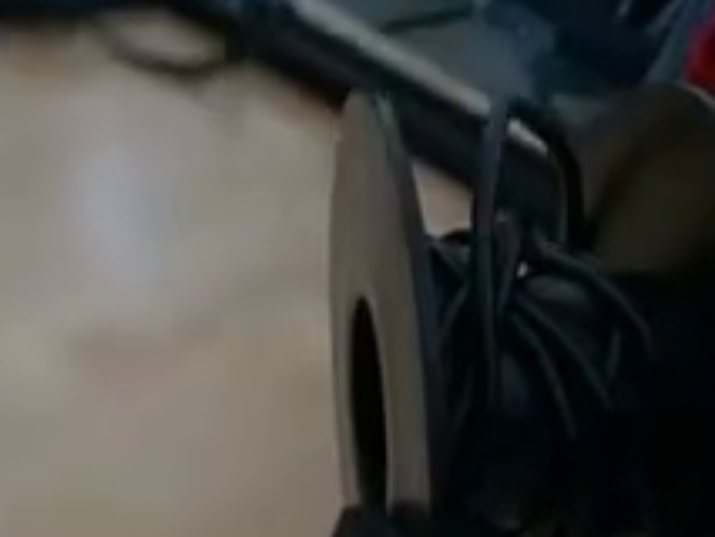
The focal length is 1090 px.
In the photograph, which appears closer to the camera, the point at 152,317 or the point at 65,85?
the point at 152,317

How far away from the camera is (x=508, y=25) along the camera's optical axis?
316.7cm

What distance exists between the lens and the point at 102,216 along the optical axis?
419mm

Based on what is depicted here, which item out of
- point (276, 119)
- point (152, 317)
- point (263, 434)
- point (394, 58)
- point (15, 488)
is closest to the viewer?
point (15, 488)

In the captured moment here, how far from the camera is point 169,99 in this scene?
1.788 feet

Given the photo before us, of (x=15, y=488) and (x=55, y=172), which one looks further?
(x=55, y=172)

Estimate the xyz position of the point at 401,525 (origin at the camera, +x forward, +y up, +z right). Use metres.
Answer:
(0.104, -0.025, 0.004)

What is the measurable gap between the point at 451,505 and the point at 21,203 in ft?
1.075

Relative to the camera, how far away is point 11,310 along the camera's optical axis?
0.344 m

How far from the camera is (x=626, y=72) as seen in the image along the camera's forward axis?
3.041 m

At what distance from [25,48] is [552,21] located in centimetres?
274.3

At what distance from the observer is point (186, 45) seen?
2.017 ft

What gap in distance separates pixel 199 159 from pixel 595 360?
39.3 cm

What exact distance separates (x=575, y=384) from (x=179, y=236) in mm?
323

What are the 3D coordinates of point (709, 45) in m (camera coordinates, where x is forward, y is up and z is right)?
(1.838, 0.363, 0.578)

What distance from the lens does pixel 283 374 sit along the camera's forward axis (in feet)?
1.232

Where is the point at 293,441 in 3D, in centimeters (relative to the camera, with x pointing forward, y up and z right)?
(34.5, -5.6, -2.1)

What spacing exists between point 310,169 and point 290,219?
2.58 inches

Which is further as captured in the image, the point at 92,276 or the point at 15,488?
the point at 92,276

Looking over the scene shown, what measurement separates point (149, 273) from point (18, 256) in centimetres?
4.8

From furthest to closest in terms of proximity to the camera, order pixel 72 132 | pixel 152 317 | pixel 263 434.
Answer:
pixel 72 132
pixel 152 317
pixel 263 434

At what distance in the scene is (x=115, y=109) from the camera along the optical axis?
20.07 inches

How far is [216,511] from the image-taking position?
0.989ft
